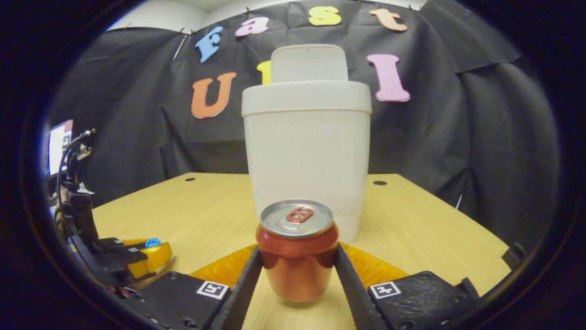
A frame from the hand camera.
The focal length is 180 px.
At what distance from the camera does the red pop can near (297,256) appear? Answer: 9.7 centimetres
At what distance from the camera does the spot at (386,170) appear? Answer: 73.3 centimetres
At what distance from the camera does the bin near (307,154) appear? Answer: 24.3 centimetres
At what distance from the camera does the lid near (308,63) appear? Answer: 37.4 centimetres
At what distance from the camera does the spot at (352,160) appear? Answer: 23.6 centimetres
